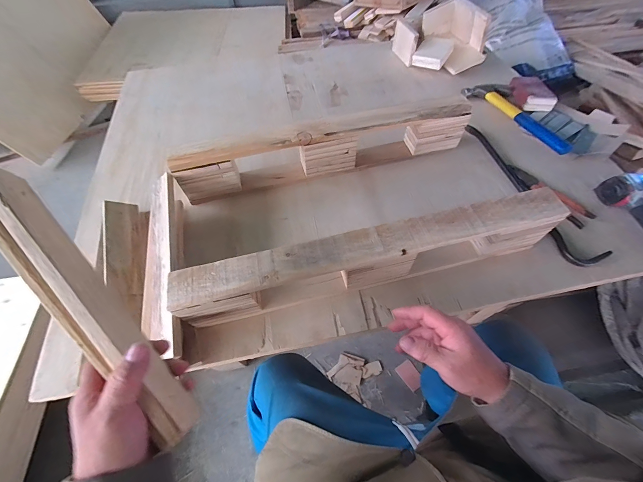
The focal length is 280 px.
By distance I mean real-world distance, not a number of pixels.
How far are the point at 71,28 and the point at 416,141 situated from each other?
8.589 ft

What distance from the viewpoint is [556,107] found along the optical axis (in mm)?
752

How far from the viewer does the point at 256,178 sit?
26.46 inches

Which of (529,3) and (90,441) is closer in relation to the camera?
(90,441)

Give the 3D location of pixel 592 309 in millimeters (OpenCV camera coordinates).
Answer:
(868, 221, 905)

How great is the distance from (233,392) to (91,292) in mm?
900

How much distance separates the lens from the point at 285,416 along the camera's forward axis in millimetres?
521

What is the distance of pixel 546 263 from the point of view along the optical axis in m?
0.553

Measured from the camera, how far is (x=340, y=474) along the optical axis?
387 mm

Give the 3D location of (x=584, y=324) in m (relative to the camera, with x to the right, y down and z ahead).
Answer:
(0.868, 0.275, 0.931)

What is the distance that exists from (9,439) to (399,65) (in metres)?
1.582

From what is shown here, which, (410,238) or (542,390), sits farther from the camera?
(410,238)

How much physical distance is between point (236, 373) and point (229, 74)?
1.068 metres

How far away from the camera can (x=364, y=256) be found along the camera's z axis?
43.8cm

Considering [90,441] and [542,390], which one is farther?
[542,390]

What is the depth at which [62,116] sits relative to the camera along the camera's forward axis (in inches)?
73.49

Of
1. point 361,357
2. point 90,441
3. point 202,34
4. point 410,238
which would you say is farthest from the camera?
point 202,34

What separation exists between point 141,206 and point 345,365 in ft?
2.727

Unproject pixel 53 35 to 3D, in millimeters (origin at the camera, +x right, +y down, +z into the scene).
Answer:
(-1763, -1354, 1852)

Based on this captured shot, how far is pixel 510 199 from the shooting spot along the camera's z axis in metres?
0.492

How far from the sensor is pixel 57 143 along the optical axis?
71.33 inches

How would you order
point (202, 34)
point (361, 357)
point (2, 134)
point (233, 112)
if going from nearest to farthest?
1. point (233, 112)
2. point (361, 357)
3. point (2, 134)
4. point (202, 34)

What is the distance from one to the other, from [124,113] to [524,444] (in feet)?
3.736
